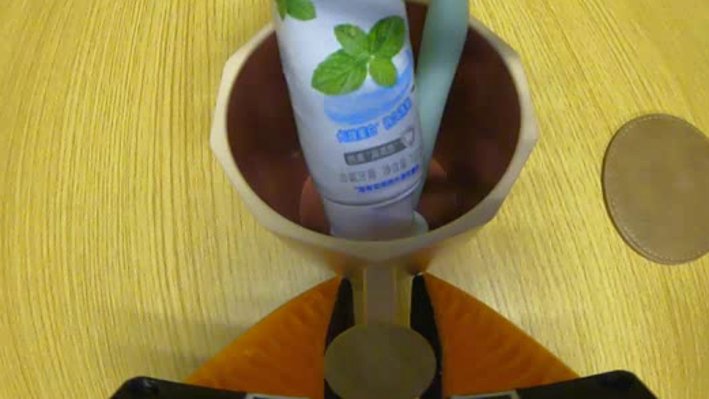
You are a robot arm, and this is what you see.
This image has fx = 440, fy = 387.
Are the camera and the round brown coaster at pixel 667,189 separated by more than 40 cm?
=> No
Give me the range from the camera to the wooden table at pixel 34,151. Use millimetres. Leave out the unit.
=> 227
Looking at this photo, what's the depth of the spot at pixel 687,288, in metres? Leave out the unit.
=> 0.198
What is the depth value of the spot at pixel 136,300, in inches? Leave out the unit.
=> 8.2
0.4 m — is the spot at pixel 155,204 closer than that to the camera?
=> Yes
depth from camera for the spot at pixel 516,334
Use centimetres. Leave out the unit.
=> 11.4
